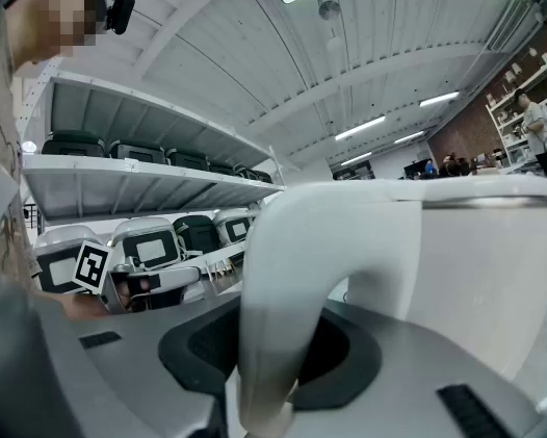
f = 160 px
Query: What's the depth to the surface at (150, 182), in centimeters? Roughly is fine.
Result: Roughly 63cm
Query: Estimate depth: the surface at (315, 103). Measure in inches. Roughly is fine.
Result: Roughly 95in
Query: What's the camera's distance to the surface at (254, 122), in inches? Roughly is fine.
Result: Roughly 99in
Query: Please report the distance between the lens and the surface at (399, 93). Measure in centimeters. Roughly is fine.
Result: Roughly 224cm
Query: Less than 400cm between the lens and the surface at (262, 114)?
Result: Yes
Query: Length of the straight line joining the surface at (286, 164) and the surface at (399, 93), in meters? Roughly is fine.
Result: Roughly 3.35m
